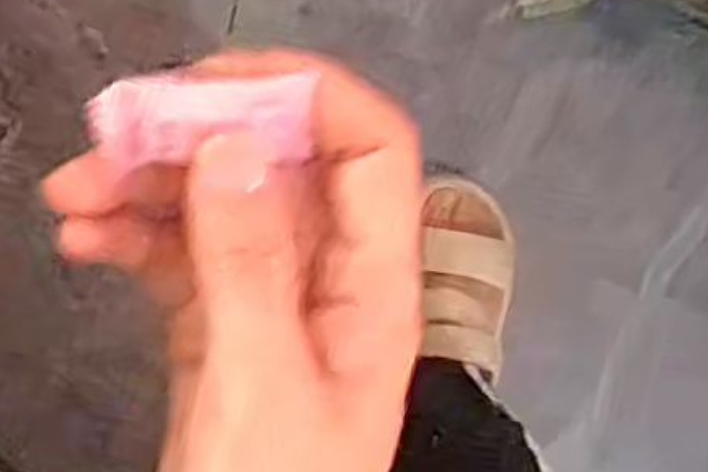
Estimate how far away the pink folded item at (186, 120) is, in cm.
20.8
